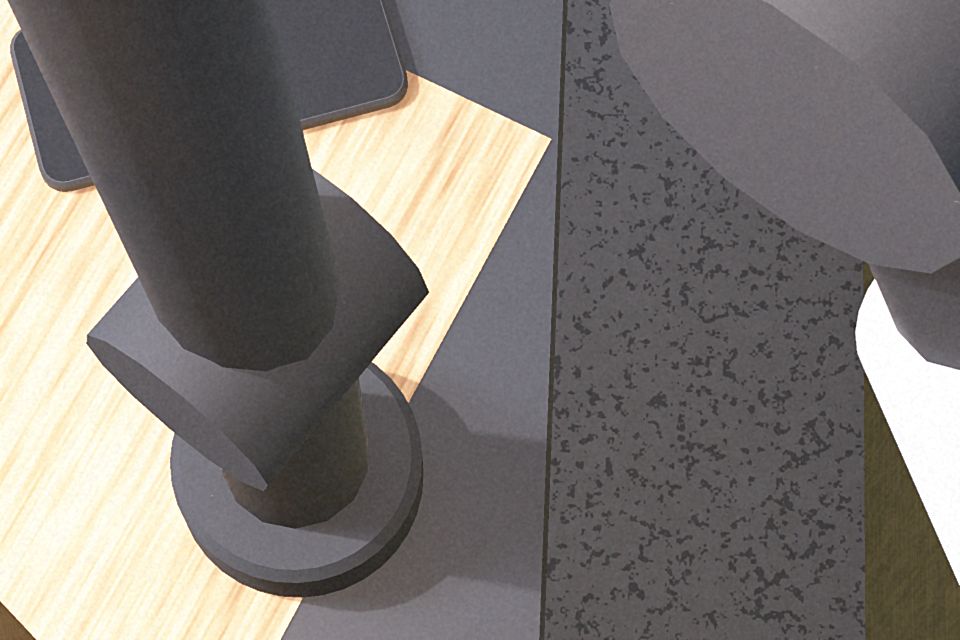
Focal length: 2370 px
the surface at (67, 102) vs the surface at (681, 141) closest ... The surface at (67, 102).
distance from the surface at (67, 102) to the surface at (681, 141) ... 46.6 inches.
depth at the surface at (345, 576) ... 34.6 inches.
